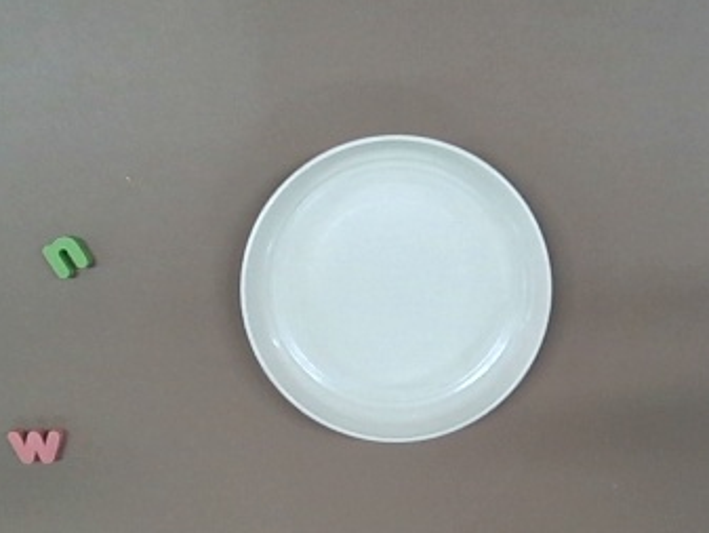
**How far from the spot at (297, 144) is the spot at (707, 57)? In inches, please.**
around 10.4in

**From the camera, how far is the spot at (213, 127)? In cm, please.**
around 53.2cm

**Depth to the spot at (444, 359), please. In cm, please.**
around 54.4cm

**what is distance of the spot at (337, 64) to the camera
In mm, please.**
around 523mm

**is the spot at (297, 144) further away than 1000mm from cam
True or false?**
false

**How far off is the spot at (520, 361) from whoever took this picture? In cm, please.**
around 52.7cm

